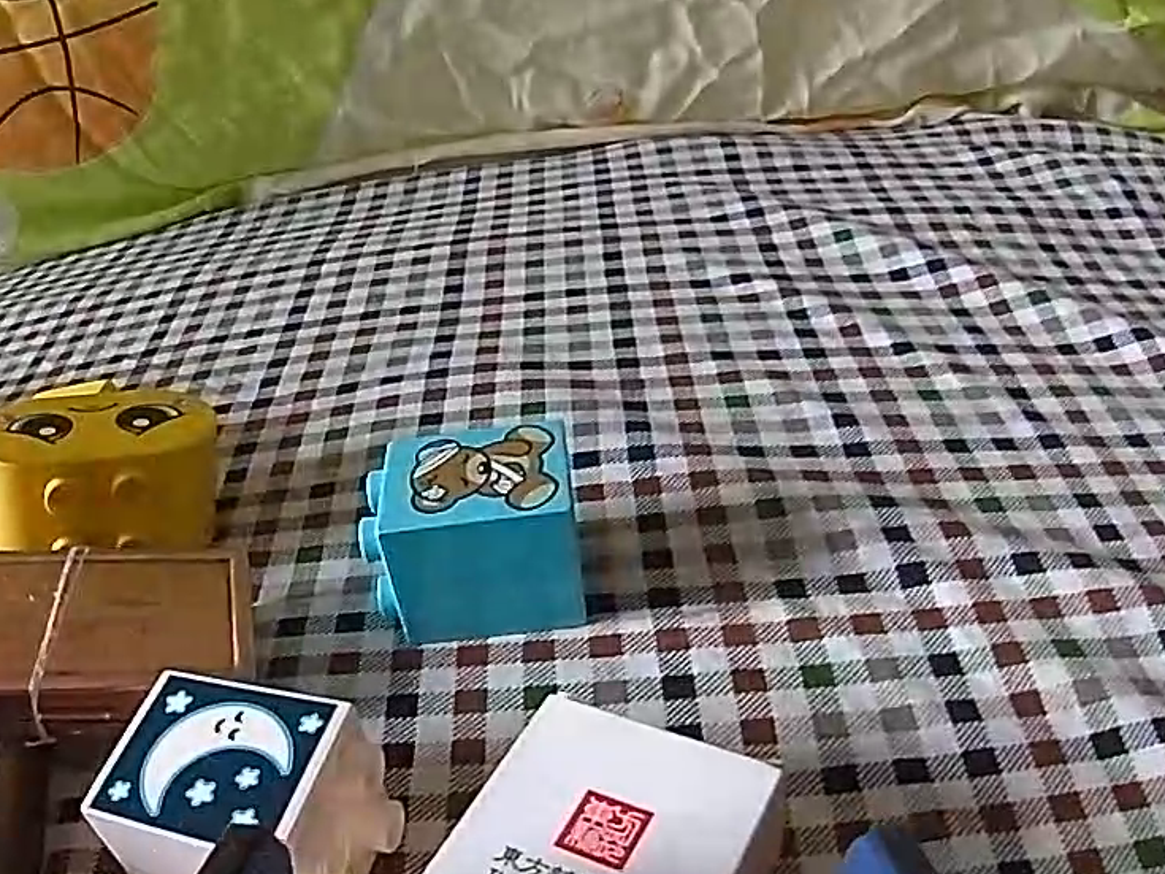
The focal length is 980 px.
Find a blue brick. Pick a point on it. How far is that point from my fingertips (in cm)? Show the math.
Where the fingertips would meet: pixel (570, 853), depth ≈ 12.9 cm
Blue brick: pixel (468, 533), depth ≈ 18.2 cm
Ahead = object depth - fingertip depth = 18.2 - 12.9 = 5.3 cm
Right of the fingertips ≈ -1.9 cm
Down from the fingertips ≈ -4.6 cm
Distance = √(ahead² + right² + down²) = √(5.3² + (-1.9)² + (-4.6)²) = 7.3 cm
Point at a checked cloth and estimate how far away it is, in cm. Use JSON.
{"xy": [1048, 490], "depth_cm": 21.6}
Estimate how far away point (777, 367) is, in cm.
26.6
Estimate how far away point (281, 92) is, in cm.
36.1
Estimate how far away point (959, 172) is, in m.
0.354
